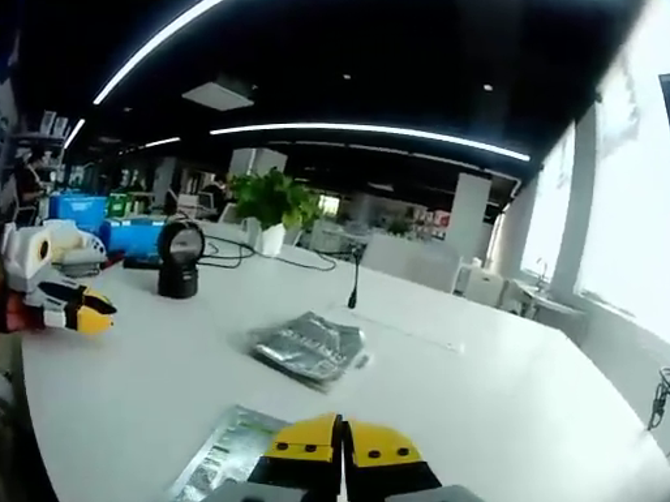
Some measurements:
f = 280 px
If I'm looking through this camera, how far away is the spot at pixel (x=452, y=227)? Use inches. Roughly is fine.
190 in.
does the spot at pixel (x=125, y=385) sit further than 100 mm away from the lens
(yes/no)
Yes.
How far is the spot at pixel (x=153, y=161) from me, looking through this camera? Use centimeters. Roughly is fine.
508 cm.
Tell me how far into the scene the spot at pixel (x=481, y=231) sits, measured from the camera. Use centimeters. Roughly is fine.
468 cm.
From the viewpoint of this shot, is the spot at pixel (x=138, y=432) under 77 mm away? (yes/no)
No.
